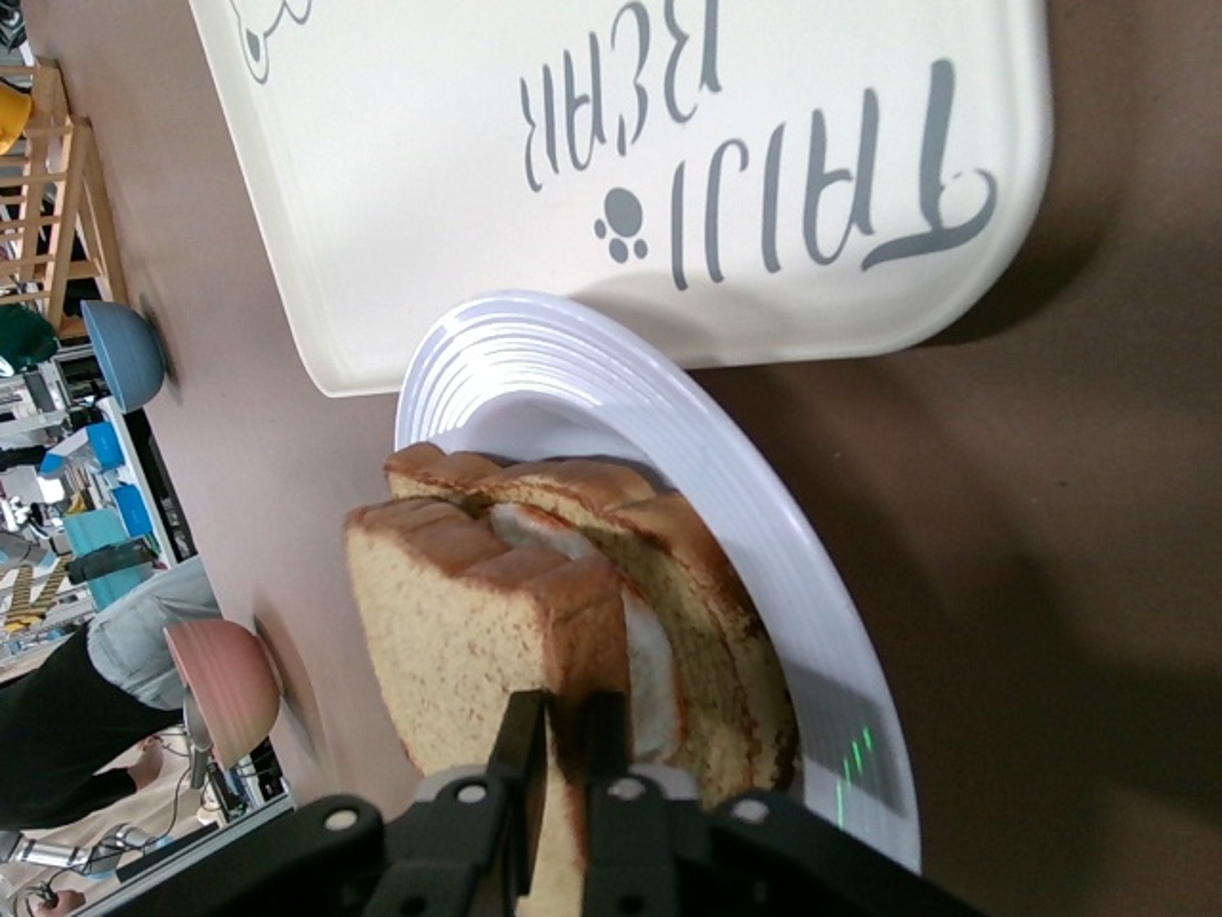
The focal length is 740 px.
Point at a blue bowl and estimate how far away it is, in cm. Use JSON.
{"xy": [128, 354], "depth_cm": 83.0}
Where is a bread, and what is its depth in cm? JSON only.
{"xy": [472, 619], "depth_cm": 17.0}
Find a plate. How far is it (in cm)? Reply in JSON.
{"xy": [524, 377], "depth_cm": 19.7}
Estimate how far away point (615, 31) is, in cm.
17.1
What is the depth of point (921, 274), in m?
0.131
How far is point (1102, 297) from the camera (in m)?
0.115
